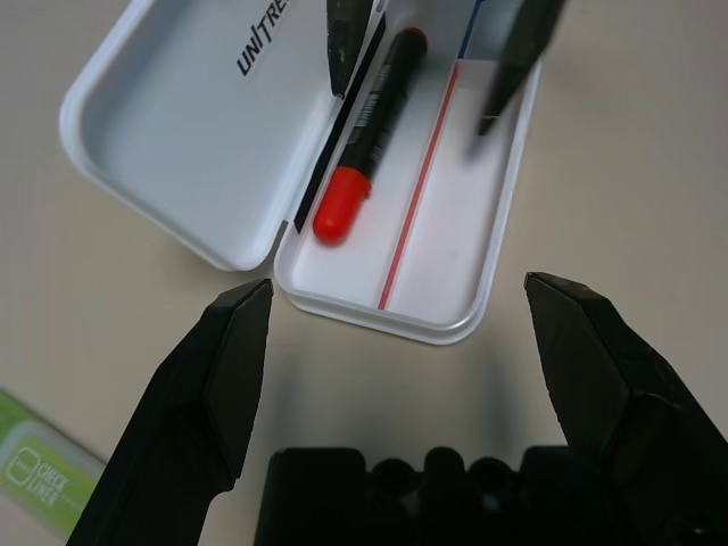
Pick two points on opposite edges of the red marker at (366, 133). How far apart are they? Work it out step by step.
Physical span ≈ 1.7 cm
Edges: (353, 128), (387, 143)
Span in the image = √((387 - 353)² + (143 - 128)²) = 37 px
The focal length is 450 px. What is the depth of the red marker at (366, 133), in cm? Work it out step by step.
Depth = focal length × physical span / span in the image = 450 × 1.7 / 37 = 20.7 cm
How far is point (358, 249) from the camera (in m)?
0.199
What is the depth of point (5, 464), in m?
0.187
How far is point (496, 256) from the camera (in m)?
0.191
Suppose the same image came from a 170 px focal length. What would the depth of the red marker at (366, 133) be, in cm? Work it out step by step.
Depth = focal length × physical span / span in the image = 170 × 1.7 / 37 = 7.8 cm
